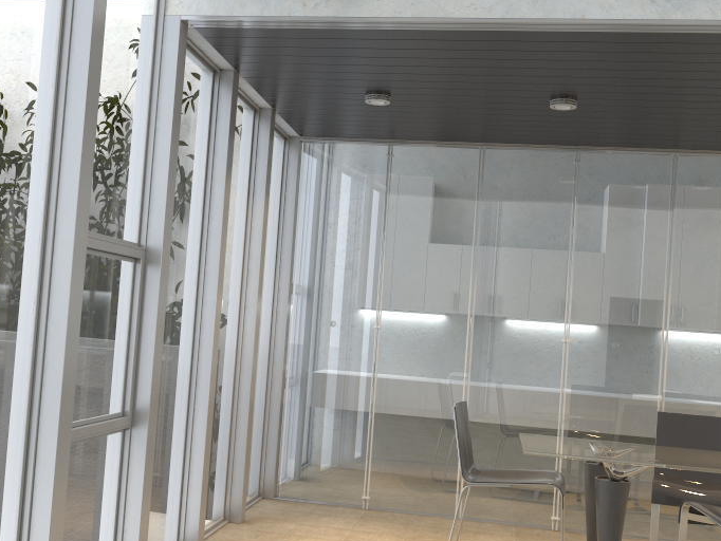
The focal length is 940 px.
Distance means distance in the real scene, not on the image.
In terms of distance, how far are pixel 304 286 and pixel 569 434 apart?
2163 mm

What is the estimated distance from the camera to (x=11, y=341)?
10.4 ft

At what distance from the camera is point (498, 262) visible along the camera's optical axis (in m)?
6.80

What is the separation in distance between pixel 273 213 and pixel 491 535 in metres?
2.70

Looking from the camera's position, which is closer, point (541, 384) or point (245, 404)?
point (245, 404)

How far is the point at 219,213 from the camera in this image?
5178 mm

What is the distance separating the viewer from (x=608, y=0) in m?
4.05

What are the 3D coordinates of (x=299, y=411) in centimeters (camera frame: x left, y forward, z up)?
(45, 692, -105)

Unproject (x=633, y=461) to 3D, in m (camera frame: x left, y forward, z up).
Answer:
(-1.39, 4.85, -0.97)

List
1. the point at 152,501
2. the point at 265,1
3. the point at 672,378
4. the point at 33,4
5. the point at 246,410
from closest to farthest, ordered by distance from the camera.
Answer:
the point at 33,4 < the point at 265,1 < the point at 152,501 < the point at 246,410 < the point at 672,378

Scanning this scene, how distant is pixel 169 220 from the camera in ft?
14.2

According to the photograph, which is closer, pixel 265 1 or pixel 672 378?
pixel 265 1

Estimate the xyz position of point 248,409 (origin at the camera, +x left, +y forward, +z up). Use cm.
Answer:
(72, 601, -90)

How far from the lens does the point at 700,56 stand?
448cm

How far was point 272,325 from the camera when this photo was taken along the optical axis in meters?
6.95

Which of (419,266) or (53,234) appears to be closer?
(53,234)

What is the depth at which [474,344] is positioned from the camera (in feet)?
22.3

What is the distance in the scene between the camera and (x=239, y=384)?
238 inches

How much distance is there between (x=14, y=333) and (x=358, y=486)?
4.02m

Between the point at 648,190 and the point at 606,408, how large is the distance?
1.55 meters

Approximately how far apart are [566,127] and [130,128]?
3109 mm

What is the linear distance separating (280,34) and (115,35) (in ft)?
2.96

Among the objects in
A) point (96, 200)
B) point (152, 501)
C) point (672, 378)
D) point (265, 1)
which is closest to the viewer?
point (96, 200)
